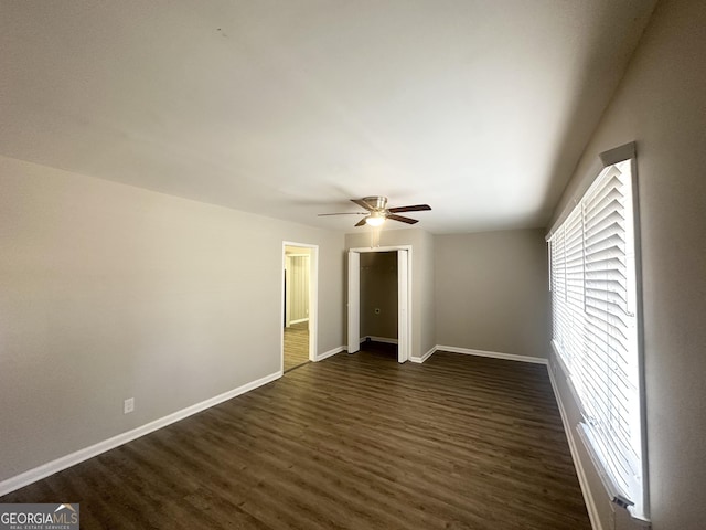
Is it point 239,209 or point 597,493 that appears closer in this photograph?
point 597,493

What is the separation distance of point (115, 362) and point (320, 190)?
8.07ft

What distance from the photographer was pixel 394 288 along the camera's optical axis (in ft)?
20.9

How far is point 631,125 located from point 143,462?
12.4 ft

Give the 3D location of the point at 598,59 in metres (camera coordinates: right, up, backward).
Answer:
(0.95, 0.80, -1.10)

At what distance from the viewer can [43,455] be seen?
7.12 ft

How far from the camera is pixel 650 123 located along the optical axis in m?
0.96

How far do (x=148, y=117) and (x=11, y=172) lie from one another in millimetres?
1481

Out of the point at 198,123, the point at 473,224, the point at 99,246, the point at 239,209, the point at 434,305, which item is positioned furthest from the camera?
the point at 434,305

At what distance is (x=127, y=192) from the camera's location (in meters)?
2.65

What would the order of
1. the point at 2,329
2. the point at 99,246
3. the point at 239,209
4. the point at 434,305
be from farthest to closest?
1. the point at 434,305
2. the point at 239,209
3. the point at 99,246
4. the point at 2,329

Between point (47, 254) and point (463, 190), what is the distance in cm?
359

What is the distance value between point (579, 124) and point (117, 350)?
3.90m

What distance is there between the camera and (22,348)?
2.09 meters

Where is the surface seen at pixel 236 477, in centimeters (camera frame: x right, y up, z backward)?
(-90, -164, -218)

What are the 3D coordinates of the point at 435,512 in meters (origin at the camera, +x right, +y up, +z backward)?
(0.54, -1.63, -1.86)

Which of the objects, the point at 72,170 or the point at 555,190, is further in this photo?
the point at 555,190

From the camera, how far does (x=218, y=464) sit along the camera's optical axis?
2.32 metres

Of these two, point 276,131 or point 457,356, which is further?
point 457,356

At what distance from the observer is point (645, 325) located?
1.01 meters

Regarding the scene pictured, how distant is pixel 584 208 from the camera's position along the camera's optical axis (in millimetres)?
1839

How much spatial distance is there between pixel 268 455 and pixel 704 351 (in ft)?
9.06

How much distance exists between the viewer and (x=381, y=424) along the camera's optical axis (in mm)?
2961
